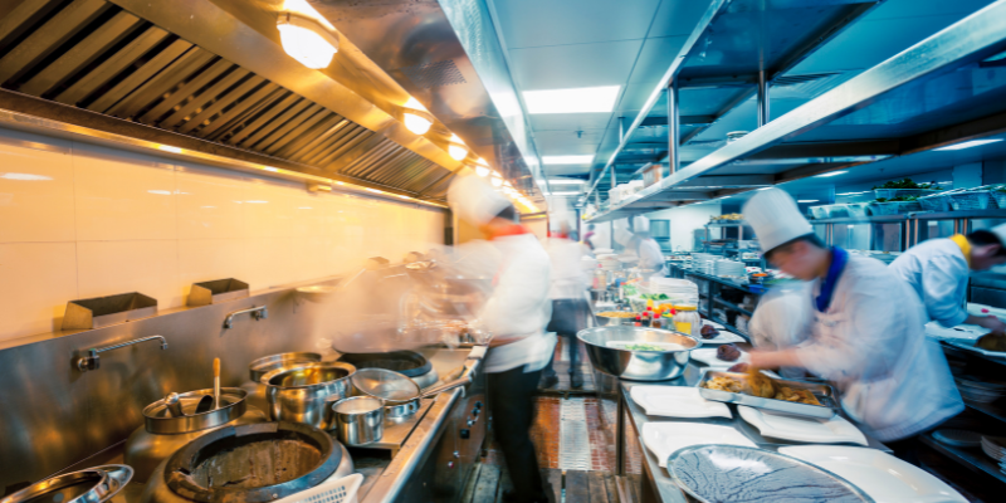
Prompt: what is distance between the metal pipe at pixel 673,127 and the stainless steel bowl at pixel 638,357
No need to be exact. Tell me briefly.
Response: Somewhere around 1.1 meters.

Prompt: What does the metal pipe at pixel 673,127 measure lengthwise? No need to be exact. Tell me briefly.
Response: Looks like 0.4 meters.

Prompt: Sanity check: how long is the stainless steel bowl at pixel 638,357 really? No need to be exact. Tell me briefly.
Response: Roughly 0.4 meters at its longest.

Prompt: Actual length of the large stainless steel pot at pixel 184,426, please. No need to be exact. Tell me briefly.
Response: Maybe 0.3 meters.

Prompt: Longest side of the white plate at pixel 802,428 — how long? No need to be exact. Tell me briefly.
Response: It comes to about 0.4 meters.

